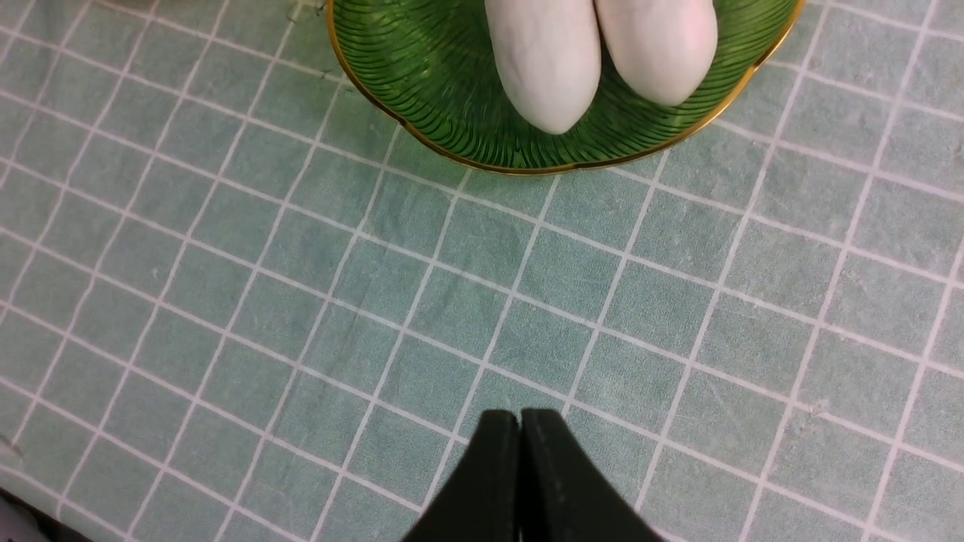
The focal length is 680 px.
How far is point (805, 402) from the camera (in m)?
0.322
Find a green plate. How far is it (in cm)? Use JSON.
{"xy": [413, 46], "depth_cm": 39.2}
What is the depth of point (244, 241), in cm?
39.4
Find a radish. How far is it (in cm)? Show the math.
Position in the image: (544, 31)
Endpoints: (496, 67), (600, 67)
Size in the image = 600 - 496 = 104 px
Real size ≈ 5.2 cm
Distance = focal length × real size / size in the image = 680 × 5.2 / 104 = 34.0 cm
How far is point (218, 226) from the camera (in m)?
0.399
